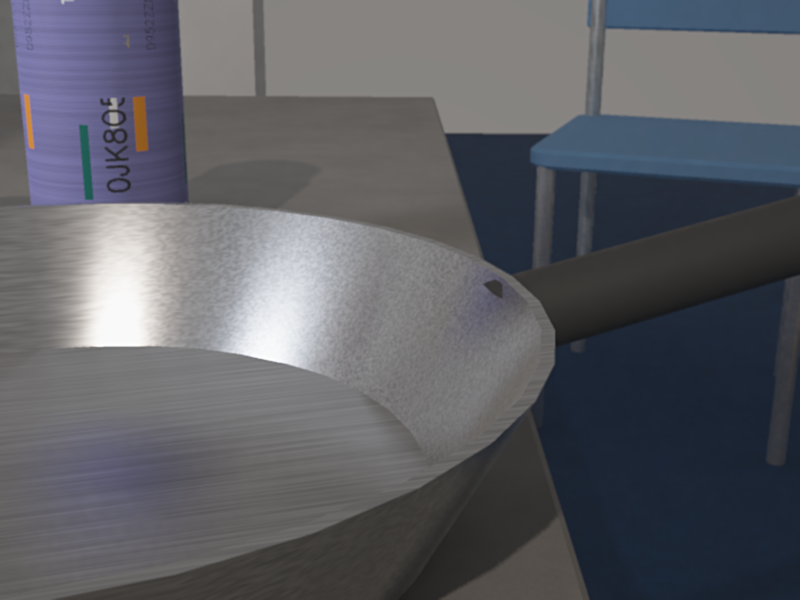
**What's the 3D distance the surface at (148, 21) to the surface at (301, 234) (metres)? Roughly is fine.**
roughly 0.11 m

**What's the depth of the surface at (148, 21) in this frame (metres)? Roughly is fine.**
Somewhere near 0.40 m.

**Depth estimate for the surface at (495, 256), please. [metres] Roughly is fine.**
Roughly 2.78 m from the viewpoint.

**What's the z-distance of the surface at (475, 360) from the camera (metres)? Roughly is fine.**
Around 0.27 m.

